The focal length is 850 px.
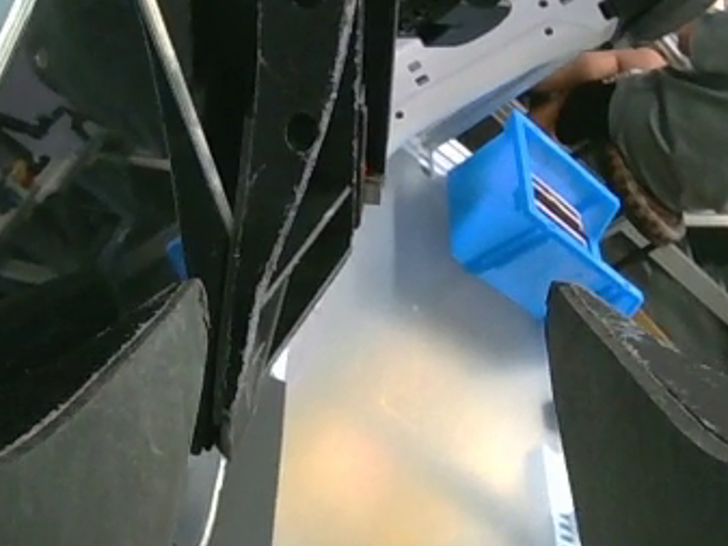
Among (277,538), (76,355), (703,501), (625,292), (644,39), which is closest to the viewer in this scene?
(703,501)

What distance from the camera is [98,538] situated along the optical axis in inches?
3.93

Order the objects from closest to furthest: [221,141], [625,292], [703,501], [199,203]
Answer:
[703,501], [199,203], [221,141], [625,292]

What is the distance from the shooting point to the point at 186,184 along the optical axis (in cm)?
17.8

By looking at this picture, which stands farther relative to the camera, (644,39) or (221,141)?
(644,39)

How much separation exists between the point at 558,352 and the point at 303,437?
0.507 m

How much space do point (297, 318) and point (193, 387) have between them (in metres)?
0.105

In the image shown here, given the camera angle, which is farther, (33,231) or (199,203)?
(199,203)

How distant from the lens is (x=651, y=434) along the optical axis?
93mm

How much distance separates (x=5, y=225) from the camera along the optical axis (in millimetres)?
116

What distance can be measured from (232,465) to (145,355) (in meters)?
0.472

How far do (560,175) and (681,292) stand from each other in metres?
2.910

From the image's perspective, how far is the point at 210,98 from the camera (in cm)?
21.0

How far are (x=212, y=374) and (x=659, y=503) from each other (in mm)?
134

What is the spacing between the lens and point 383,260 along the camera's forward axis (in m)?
0.806

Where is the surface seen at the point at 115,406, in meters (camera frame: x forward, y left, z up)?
(0.104, 0.030, -0.016)

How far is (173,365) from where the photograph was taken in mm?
130

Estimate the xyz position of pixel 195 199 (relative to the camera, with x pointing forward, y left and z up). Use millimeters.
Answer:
(184, 37, 16)

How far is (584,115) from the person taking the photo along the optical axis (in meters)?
2.046

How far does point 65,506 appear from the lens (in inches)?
3.53

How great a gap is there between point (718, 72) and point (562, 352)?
1861 mm

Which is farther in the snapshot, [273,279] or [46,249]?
[273,279]

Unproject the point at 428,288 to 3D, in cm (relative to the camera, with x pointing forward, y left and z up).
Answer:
(84.3, -6.4, -1.4)
